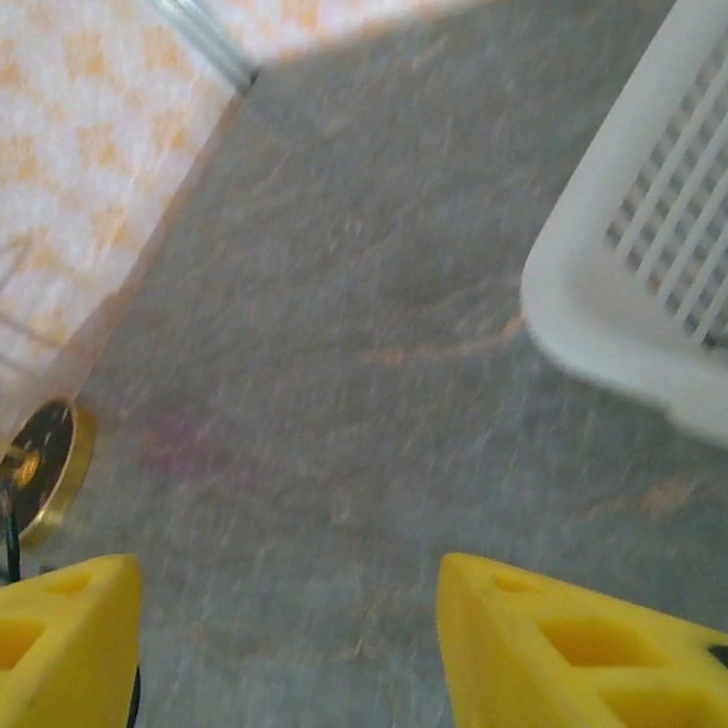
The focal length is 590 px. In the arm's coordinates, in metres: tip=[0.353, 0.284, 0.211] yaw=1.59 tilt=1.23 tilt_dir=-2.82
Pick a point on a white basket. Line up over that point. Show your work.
White basket: at (648, 261)
Where the gripper would land: (639, 714)
Offset right in the picture ~ 0.066 m
Offset up in the picture ~ 0.125 m
Picture right, in the arm's axes = (cos(yaw), sin(yaw)) = (cos(1.59), sin(1.59)) = (-0.019, 1.000)
Picture up, in the arm's axes = (-sin(yaw), cos(yaw)) = (-1.000, -0.019)
Move = offset right * picture right + offset up * picture up = 0.066 * (-0.019, 1.000) + 0.125 * (-1.000, -0.019) = (-0.126, 0.064) m
Target = tip + move = (0.353, 0.284) + (-0.126, 0.064) = (0.227, 0.348) m
Distance to move = sqrt((-0.126)**2 + 0.064**2) = 0.141 m
Lined up before moving (within 0.02 m)? 0.141 >= 0.02, so no
